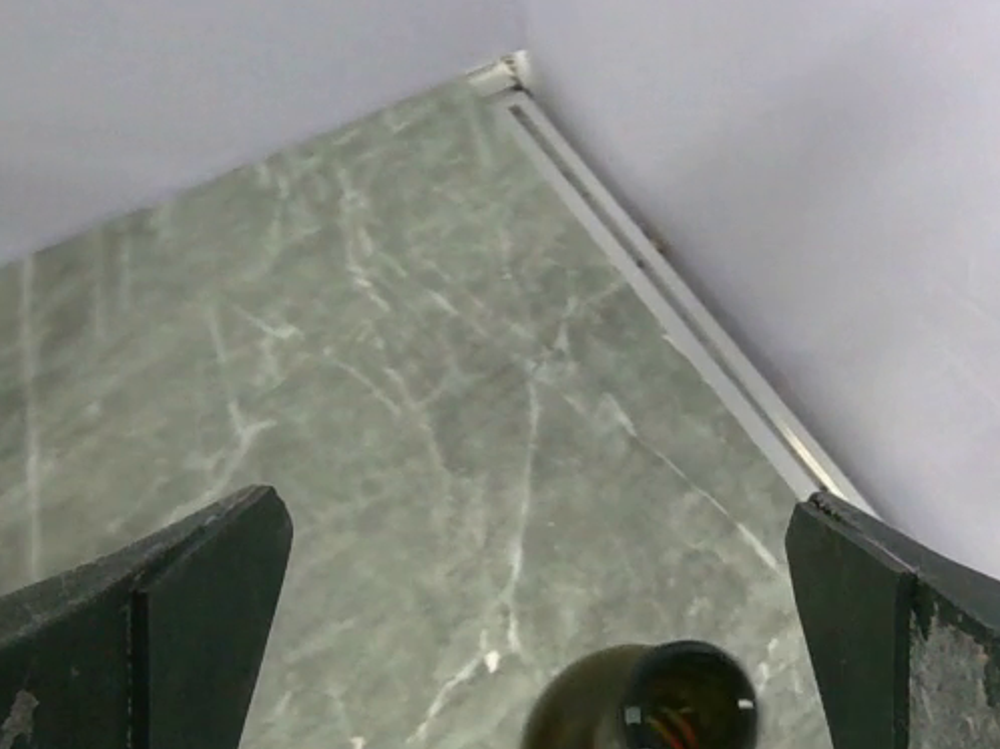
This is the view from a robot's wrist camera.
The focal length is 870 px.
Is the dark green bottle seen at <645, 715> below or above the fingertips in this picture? Below
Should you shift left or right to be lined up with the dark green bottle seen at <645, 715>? Right!
